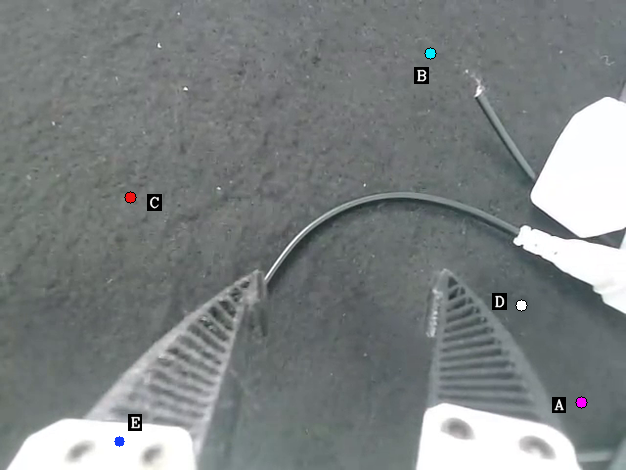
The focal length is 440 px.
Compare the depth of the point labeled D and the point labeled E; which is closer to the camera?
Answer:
the point labeled E
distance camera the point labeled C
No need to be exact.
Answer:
175 mm
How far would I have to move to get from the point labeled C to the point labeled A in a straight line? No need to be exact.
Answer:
189 mm
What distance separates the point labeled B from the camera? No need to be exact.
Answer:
196 mm
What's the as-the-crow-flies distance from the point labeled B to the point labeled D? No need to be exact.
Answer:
113 mm
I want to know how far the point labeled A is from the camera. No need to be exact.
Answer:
166 mm
